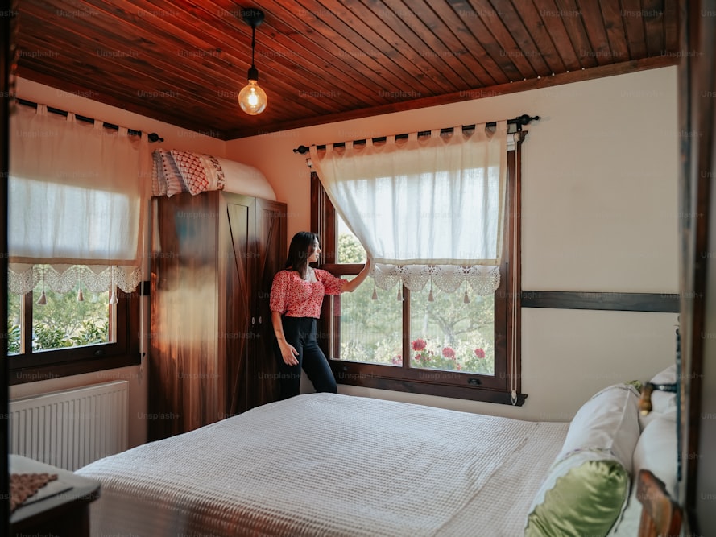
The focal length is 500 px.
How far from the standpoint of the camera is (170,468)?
6.32 ft

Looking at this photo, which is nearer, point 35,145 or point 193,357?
point 35,145

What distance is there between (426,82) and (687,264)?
2.70 metres

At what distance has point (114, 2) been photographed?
2.20 m

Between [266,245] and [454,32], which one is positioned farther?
[266,245]

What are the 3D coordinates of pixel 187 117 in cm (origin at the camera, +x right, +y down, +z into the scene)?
(-132, -116, 388)

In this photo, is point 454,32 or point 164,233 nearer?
point 454,32

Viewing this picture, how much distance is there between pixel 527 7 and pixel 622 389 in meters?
1.74

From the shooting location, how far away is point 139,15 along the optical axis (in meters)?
2.31

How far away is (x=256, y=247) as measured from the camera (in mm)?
3704

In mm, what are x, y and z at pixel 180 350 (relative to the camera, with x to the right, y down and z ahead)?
(-1248, 579, 3540)

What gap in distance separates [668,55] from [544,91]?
65 centimetres

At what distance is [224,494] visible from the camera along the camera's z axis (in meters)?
1.73

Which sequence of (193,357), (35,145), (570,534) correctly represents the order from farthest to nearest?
(193,357), (35,145), (570,534)

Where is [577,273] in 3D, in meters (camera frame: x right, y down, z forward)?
(1.30, 0.03, 2.97)

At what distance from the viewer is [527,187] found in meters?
3.12

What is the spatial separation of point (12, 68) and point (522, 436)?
2.39m

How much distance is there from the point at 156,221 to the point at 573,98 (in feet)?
9.56

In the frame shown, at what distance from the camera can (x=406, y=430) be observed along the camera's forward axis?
97.9 inches

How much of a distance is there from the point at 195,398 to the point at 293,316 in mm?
880

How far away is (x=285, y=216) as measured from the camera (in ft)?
13.2

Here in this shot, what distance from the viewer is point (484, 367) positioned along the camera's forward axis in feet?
10.7

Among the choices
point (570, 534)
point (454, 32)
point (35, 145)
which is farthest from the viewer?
point (35, 145)
